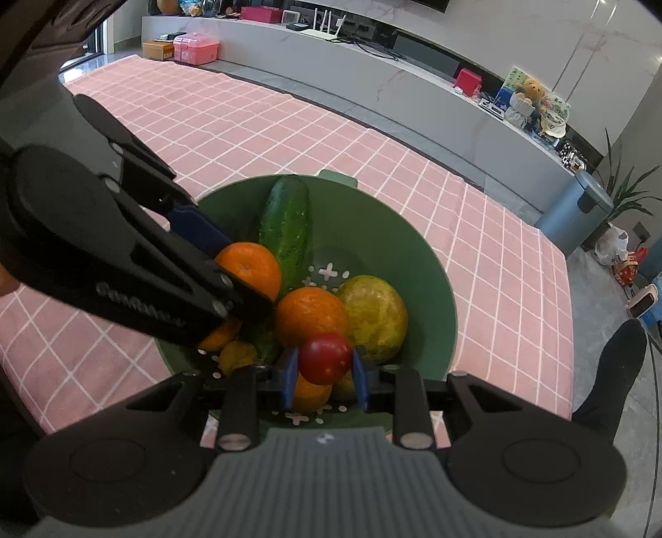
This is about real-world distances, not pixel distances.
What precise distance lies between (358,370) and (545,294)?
1.251 feet

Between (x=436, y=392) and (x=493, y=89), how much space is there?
6.090 ft

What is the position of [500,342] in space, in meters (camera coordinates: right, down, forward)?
(0.185, 0.067, 0.290)

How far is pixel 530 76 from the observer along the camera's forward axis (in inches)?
43.20

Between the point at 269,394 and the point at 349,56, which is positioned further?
the point at 349,56

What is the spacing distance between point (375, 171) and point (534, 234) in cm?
29.3

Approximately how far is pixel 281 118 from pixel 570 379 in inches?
21.95

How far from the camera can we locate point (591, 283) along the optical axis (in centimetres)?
117.4

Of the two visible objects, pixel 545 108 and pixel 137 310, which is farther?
pixel 545 108

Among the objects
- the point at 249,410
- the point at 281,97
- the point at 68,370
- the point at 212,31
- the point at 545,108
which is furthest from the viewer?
the point at 212,31

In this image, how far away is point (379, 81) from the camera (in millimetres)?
1348

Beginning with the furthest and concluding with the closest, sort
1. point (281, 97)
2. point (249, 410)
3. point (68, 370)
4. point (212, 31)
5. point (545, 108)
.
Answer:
point (212, 31) → point (545, 108) → point (281, 97) → point (68, 370) → point (249, 410)

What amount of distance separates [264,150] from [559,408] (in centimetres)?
48.3

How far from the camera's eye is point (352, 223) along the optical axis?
9.90 inches

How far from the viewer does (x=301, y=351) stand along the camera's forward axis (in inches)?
5.28

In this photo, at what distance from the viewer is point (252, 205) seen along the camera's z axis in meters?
0.231

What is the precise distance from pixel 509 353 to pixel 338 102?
5.153 ft

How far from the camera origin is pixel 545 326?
0.321 m

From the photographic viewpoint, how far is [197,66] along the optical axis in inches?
59.07

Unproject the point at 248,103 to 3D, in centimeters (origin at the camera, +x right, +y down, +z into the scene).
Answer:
(-13.1, -29.7, 45.4)

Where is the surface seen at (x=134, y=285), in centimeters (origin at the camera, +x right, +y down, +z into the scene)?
(-5.2, 0.2, 7.3)

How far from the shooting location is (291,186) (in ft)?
0.710

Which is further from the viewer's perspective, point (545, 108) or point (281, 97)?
point (545, 108)
